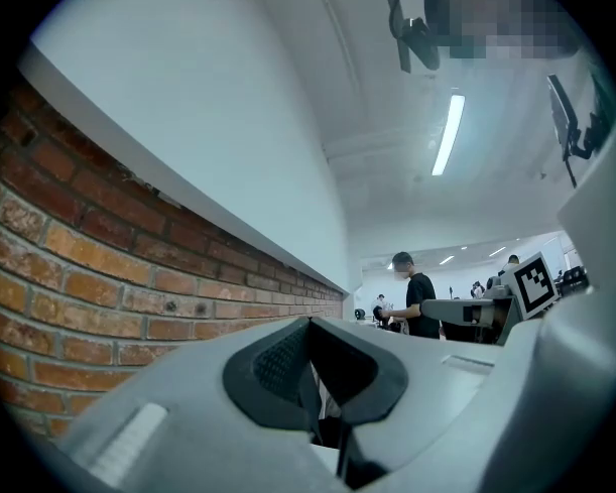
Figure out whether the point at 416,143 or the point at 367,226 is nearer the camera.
point at 416,143

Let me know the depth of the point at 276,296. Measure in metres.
0.71

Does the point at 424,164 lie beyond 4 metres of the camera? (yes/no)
No.

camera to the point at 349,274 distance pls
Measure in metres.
2.69

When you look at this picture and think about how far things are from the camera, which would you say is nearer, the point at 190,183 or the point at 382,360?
point at 382,360

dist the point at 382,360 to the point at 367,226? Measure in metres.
3.23

